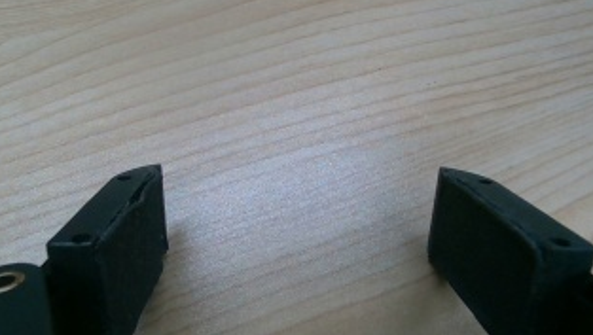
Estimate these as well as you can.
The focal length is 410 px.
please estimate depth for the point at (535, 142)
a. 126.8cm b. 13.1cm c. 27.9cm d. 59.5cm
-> b.
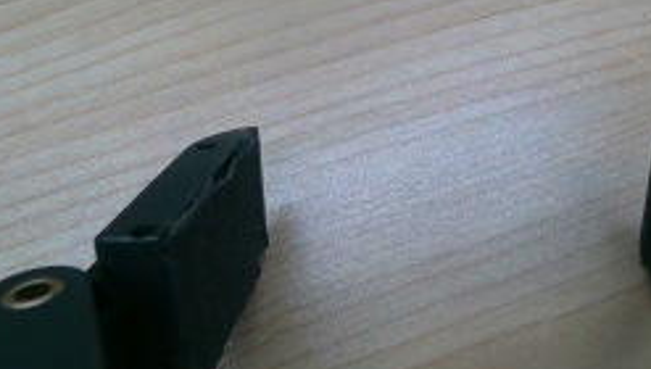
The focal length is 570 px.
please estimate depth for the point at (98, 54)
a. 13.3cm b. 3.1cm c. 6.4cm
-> a.
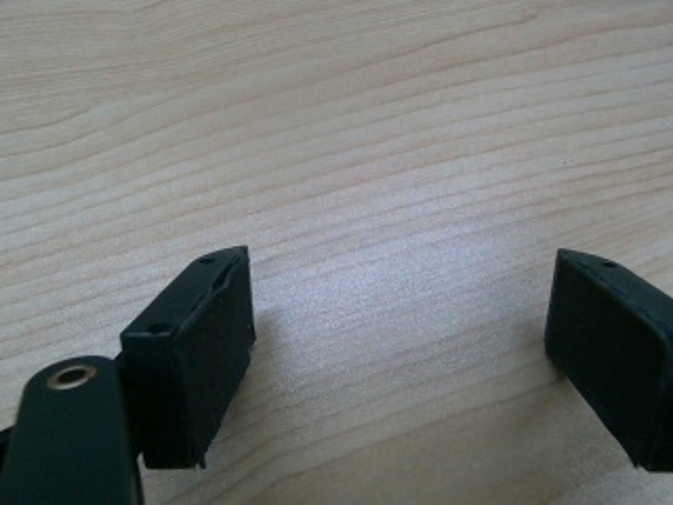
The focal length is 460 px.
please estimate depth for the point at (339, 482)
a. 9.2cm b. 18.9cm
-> a.
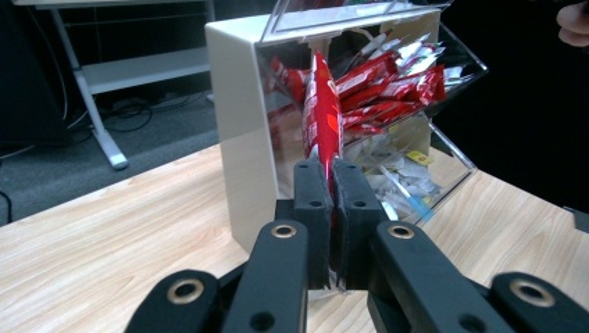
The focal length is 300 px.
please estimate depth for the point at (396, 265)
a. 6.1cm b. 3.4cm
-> a.
